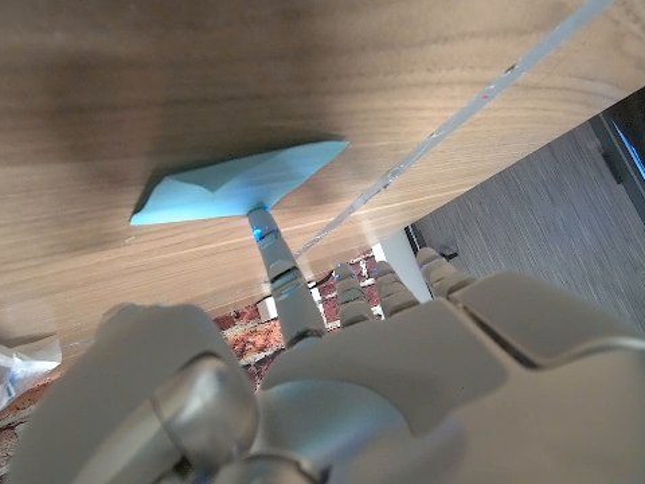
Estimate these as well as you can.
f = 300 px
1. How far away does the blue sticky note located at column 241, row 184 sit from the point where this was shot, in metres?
Roughly 0.136 metres
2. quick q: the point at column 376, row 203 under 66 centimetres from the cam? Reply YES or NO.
YES
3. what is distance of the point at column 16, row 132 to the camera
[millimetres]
Roughly 74 millimetres
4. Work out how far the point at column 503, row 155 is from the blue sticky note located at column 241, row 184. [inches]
Roughly 10.3 inches
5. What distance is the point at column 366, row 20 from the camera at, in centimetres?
Roughly 8.5 centimetres
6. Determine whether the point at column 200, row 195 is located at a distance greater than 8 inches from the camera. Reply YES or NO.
NO
